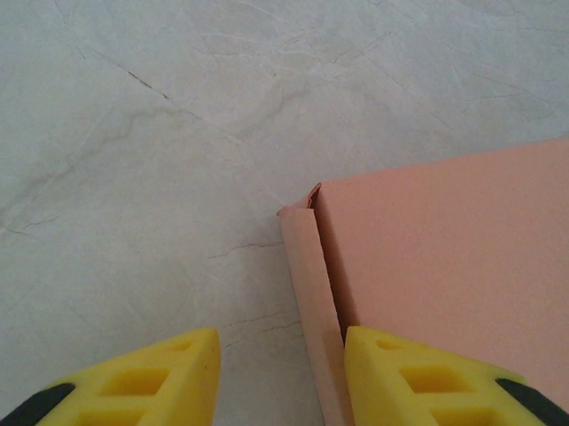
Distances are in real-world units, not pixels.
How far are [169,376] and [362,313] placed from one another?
0.05 meters

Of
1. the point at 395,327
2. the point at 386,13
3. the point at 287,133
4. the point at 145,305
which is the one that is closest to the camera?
the point at 395,327

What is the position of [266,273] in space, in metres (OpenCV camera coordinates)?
(-0.005, 0.023, 0.133)

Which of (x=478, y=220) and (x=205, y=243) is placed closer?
(x=478, y=220)

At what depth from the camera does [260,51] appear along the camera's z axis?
5.95 inches

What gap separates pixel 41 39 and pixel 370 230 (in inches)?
5.23

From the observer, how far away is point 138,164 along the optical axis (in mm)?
126

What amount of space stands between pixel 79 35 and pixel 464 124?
7.05 inches

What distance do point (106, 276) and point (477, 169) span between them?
0.13 metres

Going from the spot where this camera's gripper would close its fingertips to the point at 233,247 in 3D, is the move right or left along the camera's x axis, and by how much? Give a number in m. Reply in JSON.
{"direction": "left", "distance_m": 0.018}

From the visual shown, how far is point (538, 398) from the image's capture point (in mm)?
57

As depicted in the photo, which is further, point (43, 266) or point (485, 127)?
point (485, 127)

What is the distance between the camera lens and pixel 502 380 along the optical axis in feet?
0.20

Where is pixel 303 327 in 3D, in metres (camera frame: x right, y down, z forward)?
(0.009, 0.041, 0.127)

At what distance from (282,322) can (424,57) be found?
0.15 meters

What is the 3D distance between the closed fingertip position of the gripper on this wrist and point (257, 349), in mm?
38

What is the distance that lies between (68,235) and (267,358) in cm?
8.1

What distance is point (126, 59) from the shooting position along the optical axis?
132 mm

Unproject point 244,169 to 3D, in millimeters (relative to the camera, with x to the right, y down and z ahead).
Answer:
(-14, -18, 139)

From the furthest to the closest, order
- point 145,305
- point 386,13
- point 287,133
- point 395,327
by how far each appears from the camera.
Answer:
1. point 386,13
2. point 287,133
3. point 145,305
4. point 395,327

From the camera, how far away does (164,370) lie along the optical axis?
0.226 feet

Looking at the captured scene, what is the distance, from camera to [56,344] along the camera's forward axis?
109 millimetres

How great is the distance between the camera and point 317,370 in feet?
0.38

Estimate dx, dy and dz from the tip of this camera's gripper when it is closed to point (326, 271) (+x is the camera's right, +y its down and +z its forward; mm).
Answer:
(13, -18, 10)

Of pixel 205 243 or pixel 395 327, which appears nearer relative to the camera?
pixel 395 327

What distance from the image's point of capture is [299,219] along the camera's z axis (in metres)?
0.10

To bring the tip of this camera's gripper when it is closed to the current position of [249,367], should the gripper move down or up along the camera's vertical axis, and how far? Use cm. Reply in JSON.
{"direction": "down", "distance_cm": 2.0}
